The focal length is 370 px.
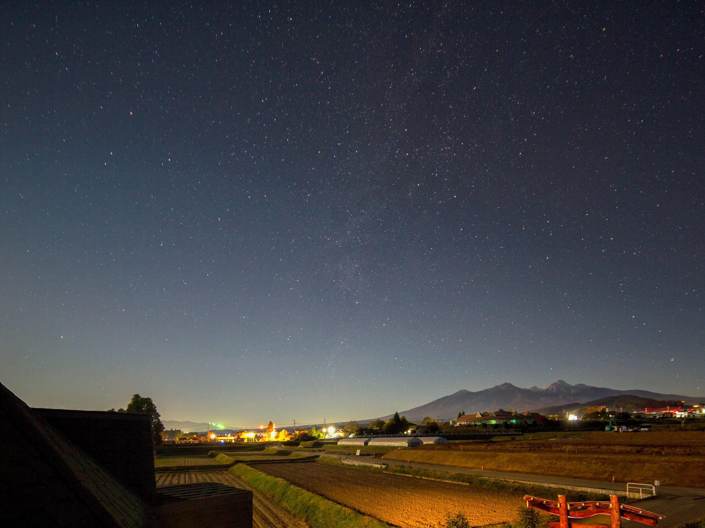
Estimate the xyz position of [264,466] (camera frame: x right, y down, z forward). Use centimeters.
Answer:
(-1434, 3308, 5994)

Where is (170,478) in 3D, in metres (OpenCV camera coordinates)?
(-24.69, 29.23, 49.85)

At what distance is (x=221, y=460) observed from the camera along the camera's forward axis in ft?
241

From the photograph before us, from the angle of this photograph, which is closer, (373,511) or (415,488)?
(373,511)

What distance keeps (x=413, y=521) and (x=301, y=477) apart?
25.9m

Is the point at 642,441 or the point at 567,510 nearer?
the point at 567,510

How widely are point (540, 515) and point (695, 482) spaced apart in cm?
1656

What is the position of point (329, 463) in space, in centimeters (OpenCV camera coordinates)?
(-402, 3468, 6395)

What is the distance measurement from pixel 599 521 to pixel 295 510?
22.2m

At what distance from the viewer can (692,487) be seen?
27330 millimetres

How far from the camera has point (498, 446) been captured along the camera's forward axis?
200 ft

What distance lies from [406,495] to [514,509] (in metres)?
10.1

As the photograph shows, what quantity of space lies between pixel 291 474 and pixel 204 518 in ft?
120

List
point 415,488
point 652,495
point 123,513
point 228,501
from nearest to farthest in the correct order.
point 123,513 → point 228,501 → point 652,495 → point 415,488

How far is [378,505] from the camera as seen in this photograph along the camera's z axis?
94.8ft

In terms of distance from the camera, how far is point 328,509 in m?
27.8

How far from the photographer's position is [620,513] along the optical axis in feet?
25.0

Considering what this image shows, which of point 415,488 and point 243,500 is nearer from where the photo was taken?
point 243,500

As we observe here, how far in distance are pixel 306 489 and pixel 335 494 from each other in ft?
12.4

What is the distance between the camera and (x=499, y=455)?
4615 centimetres

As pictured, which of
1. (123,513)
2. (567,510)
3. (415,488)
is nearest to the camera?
(567,510)

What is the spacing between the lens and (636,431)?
8030cm

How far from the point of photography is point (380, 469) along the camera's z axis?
51781 millimetres
